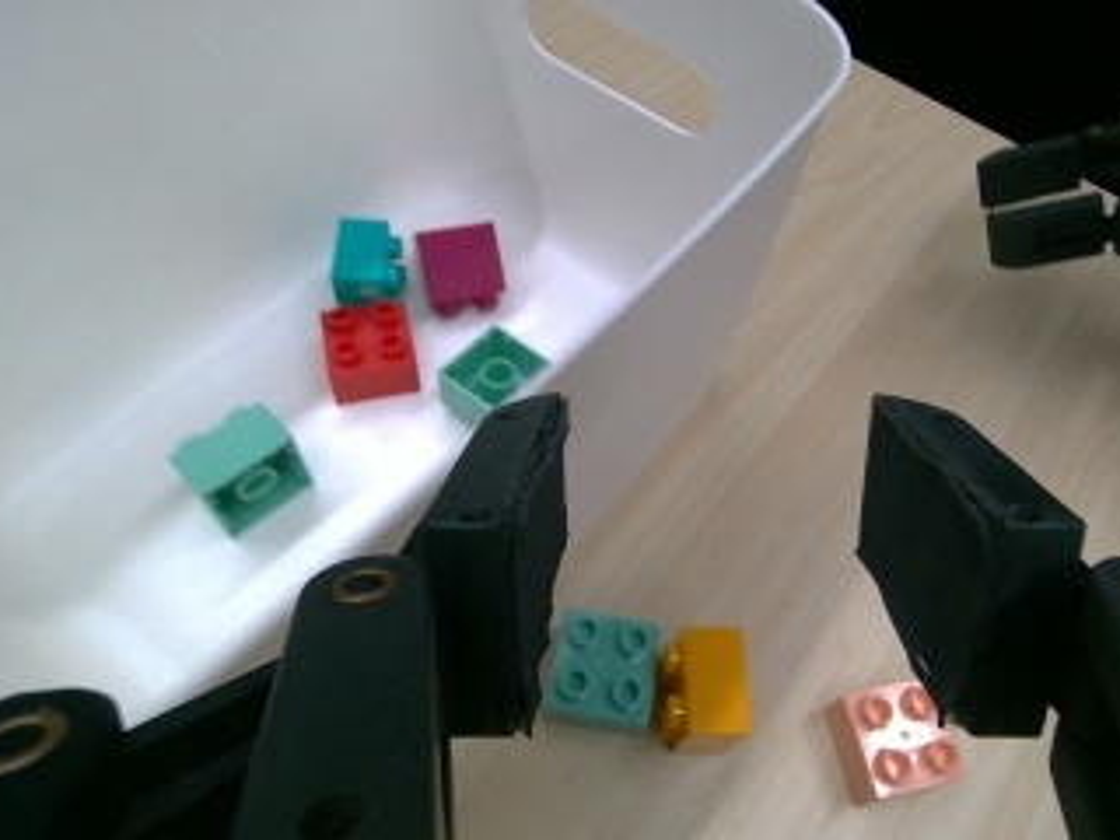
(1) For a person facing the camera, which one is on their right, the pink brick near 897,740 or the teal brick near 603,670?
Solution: the teal brick
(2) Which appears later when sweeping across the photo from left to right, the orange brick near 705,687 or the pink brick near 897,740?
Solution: the pink brick
